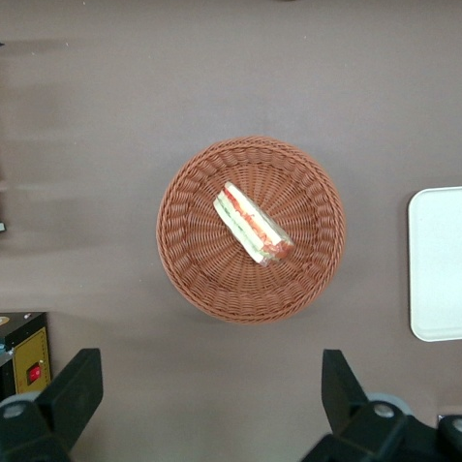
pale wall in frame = no
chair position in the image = not visible
sandwich position in the image = (253,224)
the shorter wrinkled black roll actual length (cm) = not in the image
the basket at (192,273) span across (cm) = 29.5
